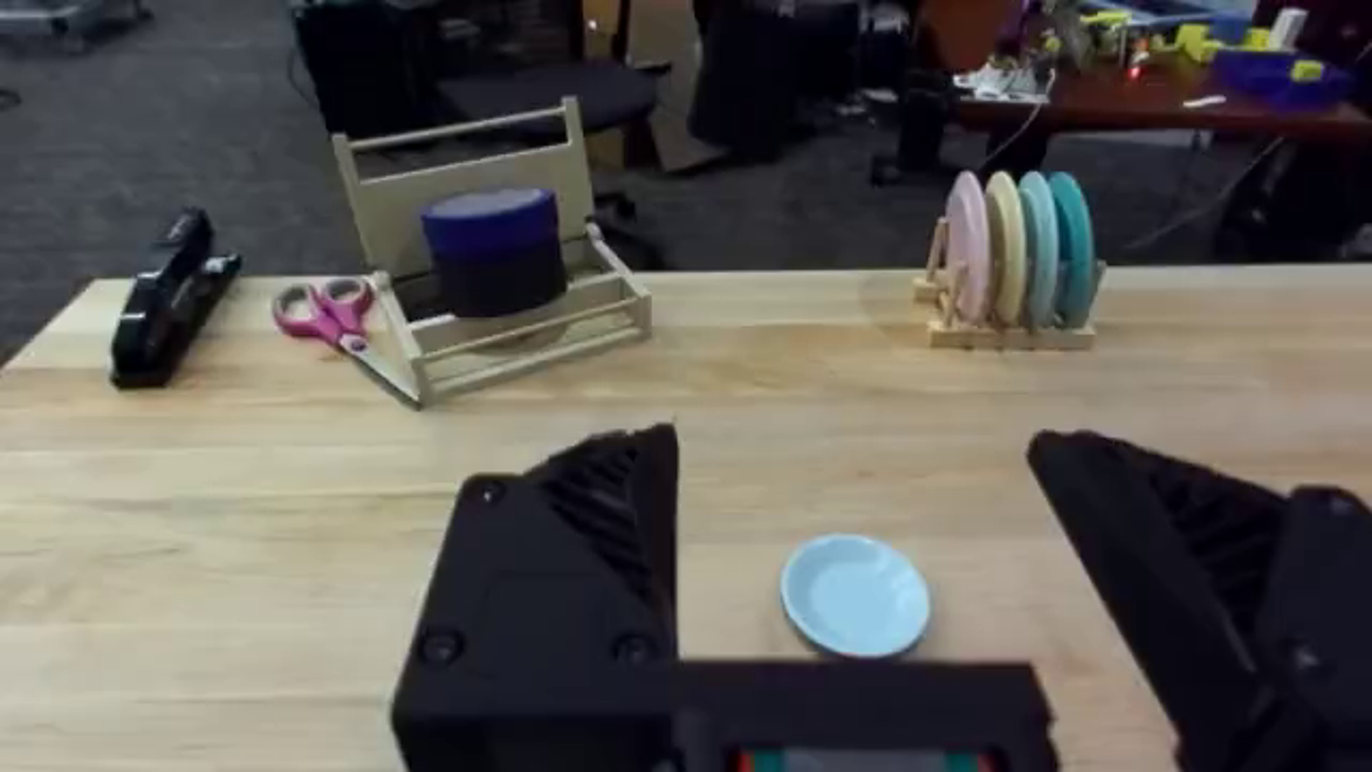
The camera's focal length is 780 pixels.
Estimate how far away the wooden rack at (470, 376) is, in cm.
61.9
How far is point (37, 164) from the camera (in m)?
3.166
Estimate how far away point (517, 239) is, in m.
0.546
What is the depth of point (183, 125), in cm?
347.4
